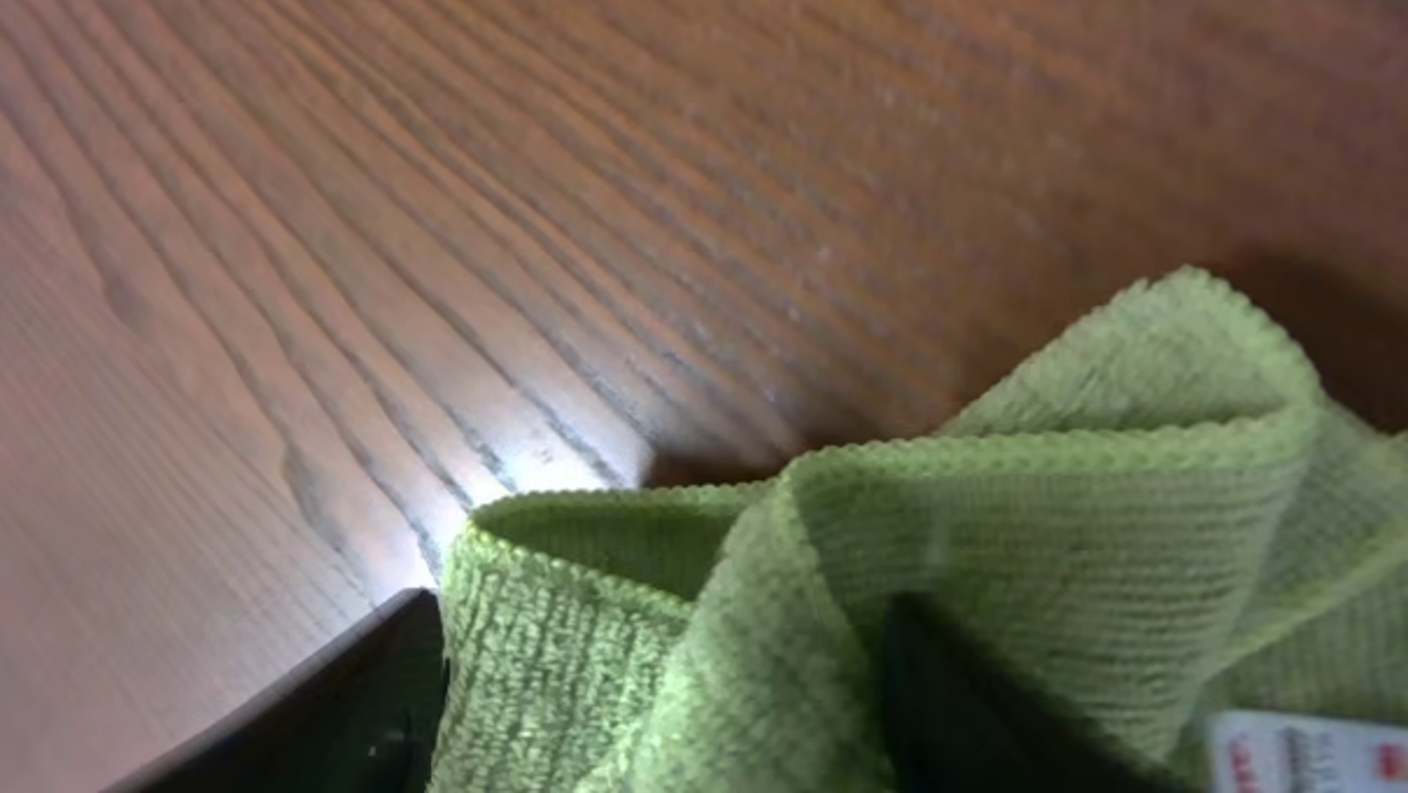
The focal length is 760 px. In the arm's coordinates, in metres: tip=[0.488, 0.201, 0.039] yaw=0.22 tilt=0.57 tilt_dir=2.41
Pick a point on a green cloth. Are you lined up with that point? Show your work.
Green cloth: at (1145, 514)
Spot straight below the gripper: (744, 568)
Gap right in the image ≈ 0.055 m
Gap up in the image ≈ 0.020 m
Image right, in the arm's axes = (cos(yaw), sin(yaw)) = (cos(0.22), sin(0.22)) = (0.976, 0.218)
Image up, in the arm's axes = (-sin(yaw), cos(yaw)) = (-0.218, 0.976)
Move = gap right * image right + gap up * image up = 0.055 * (0.976, 0.218) + 0.020 * (-0.218, 0.976) = (0.049, 0.032) m
Target = tip + move = (0.488, 0.201) + (0.049, 0.032) = (0.537, 0.233) m
Length of the move = sqrt(0.049^2 + 0.032^2) = 0.059 m
Lined up (within 0.02 m)? 0.059 >= 0.02, so no
